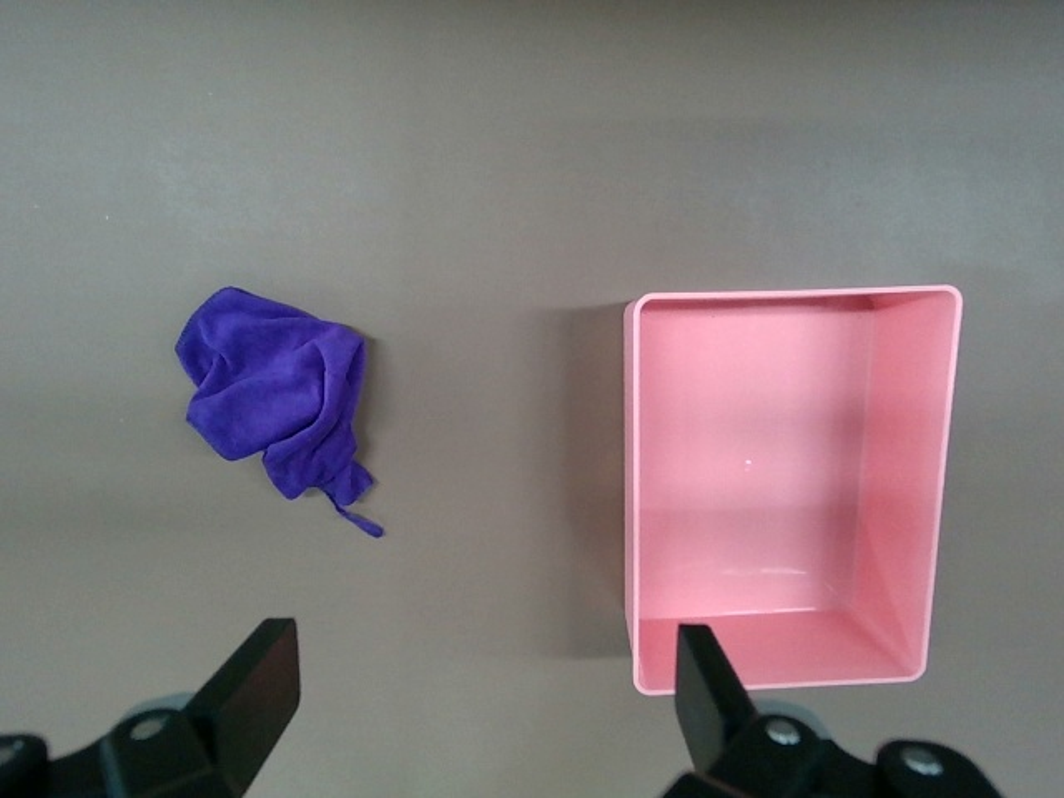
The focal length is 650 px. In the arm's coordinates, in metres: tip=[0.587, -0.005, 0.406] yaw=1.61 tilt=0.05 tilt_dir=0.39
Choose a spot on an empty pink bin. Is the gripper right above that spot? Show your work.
Empty pink bin: at (632, 482)
Where the gripper would land: (510, 393)
Error right in the picture ≈ 0.097 m
Error up in the picture ≈ -0.063 m
Picture right, in the arm's axes = (cos(yaw), sin(yaw)) = (cos(1.61), sin(1.61)) = (-0.039, 0.999)
Picture up, in the arm's axes = (-sin(yaw), cos(yaw)) = (-0.999, -0.039)
Move = error right · picture right + error up · picture up = 0.097 · (-0.039, 0.999) + (-0.063) · (-0.999, -0.039) = (0.059, 0.099) m
Goal = tip + move = (0.587, -0.005) + (0.059, 0.099) = (0.646, 0.094) m
Distance to move = √(0.059² + 0.099²) = 0.115 m
Lined up (within 0.02 m)? 0.115 ≥ 0.02, so no
